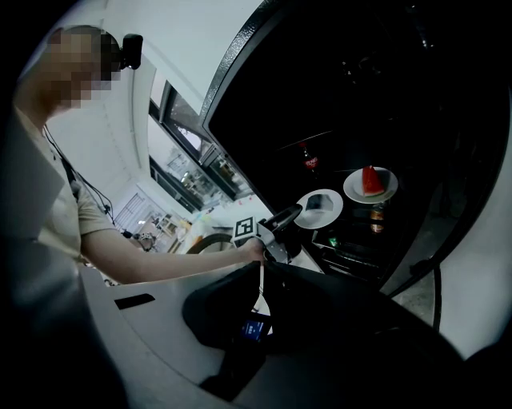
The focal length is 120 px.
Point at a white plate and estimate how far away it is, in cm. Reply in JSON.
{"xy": [320, 208], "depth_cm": 30.9}
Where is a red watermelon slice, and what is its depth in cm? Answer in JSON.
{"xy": [369, 184], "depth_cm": 23.5}
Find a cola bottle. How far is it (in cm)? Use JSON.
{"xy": [308, 159], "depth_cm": 37.6}
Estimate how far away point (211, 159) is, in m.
1.277
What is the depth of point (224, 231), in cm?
195.7
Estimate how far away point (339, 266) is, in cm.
63.0
